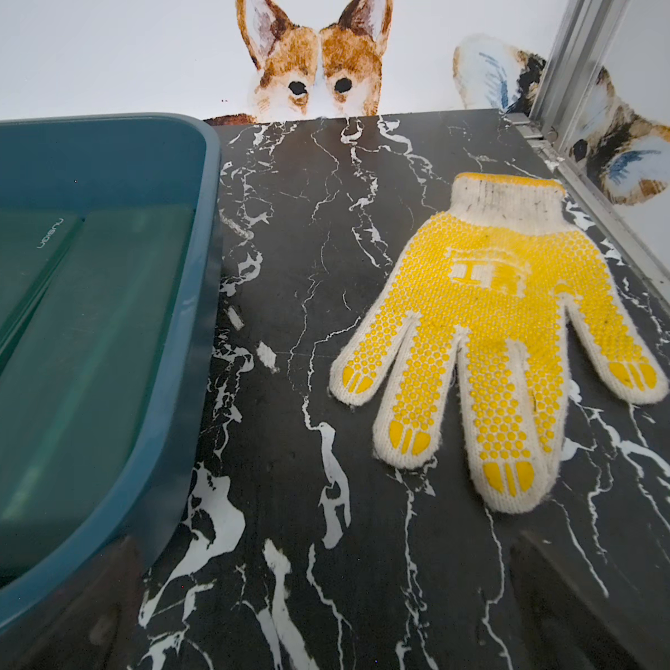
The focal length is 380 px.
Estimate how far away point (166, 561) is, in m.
0.150
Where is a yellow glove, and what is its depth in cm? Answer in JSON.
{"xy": [496, 324], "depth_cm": 20.6}
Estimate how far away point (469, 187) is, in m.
0.284
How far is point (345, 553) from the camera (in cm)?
15.0
